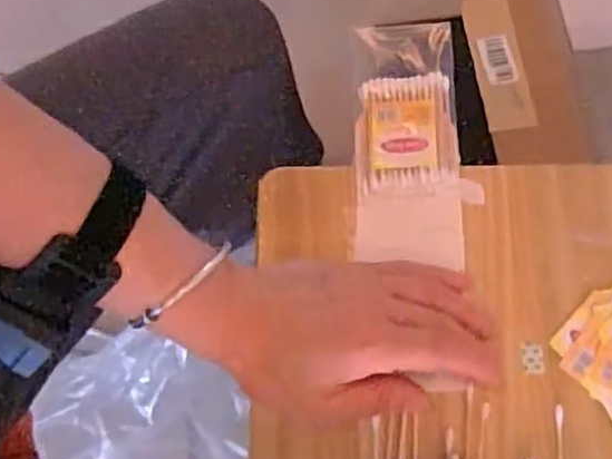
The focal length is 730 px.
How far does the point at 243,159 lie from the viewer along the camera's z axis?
53.9 centimetres

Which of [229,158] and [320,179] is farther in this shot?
[229,158]

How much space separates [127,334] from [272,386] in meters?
0.37

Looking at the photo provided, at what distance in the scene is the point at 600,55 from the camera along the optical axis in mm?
1233

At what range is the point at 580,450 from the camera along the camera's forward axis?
1.392 feet

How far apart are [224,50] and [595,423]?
1.208 feet

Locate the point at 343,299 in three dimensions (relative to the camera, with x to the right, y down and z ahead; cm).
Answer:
(2.1, 3.5, 39.8)

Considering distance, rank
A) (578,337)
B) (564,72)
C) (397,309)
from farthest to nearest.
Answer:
(564,72) > (578,337) > (397,309)

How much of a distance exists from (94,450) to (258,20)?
44.6cm

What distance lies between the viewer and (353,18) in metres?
1.30

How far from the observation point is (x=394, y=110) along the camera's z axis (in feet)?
1.52

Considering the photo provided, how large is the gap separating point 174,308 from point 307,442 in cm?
10.8

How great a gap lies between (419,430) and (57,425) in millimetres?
421

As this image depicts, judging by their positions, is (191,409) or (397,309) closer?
(397,309)

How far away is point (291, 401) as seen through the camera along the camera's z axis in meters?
0.40

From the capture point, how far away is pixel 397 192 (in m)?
0.46

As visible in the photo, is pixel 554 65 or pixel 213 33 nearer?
pixel 213 33

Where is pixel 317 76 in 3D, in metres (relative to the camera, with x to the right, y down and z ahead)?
(0.021, -0.280, 1.308)

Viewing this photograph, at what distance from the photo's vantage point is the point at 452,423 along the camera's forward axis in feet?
1.41

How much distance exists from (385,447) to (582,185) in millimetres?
203

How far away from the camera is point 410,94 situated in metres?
0.47

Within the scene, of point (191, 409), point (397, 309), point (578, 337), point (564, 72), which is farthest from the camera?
point (564, 72)

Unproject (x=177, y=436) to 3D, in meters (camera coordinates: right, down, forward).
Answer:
(-0.135, 0.220, 0.870)
